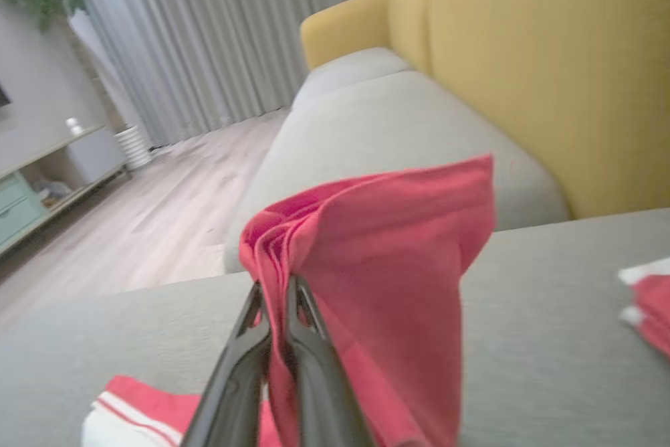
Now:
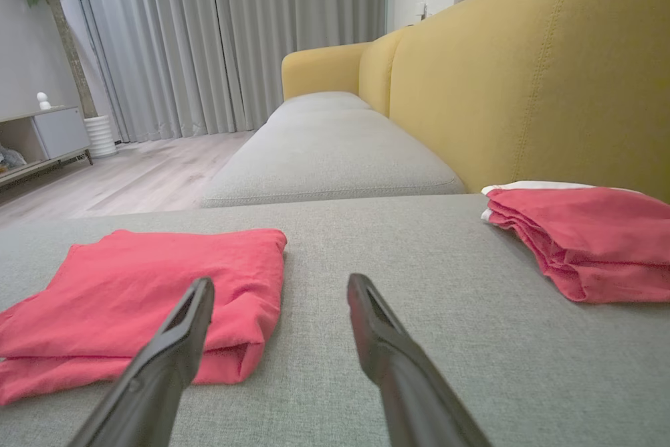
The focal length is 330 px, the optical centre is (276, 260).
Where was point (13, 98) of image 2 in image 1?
[46, 130]
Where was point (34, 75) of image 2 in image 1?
[61, 101]
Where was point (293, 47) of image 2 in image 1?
[310, 10]
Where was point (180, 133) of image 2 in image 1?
[209, 127]
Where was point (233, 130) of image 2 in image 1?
[260, 113]
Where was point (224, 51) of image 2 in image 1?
[237, 31]
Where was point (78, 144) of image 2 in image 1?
[114, 162]
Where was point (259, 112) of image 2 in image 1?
[285, 87]
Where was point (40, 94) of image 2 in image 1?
[70, 120]
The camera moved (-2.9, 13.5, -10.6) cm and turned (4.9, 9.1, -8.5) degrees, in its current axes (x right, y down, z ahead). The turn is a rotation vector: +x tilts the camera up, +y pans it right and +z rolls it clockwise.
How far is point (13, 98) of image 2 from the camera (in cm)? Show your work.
Same point in image 1: (46, 130)
Lens distortion: too large to triangulate
Depth ≈ 246.5 cm
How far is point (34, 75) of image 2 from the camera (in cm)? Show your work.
Same point in image 1: (61, 101)
Lens distortion: too large to triangulate
Depth ≈ 264.5 cm
